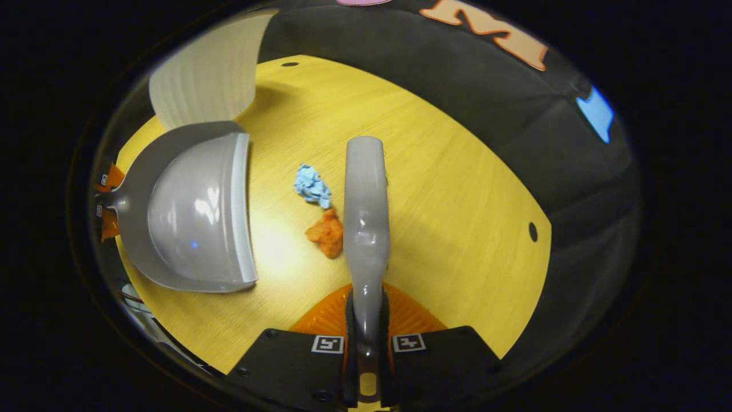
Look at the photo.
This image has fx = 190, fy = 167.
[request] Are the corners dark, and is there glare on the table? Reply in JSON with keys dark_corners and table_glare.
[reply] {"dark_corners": true, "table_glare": true}
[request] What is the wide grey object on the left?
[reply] It is a dustpan.
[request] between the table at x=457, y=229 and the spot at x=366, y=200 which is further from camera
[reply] the table
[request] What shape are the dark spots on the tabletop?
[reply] They are small ovals.
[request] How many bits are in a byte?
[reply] Eight bits
